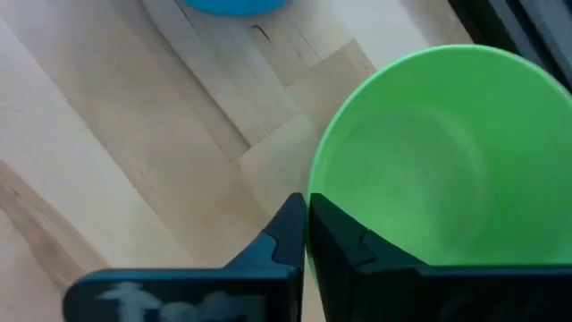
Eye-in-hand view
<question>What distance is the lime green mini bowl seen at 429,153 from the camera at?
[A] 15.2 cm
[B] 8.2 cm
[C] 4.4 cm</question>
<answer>A</answer>
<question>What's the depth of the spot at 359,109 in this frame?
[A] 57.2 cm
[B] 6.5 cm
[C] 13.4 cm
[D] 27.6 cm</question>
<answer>C</answer>
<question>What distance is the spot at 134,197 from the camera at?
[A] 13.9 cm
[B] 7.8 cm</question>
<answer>A</answer>
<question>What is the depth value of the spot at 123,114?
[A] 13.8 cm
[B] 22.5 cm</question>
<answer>A</answer>
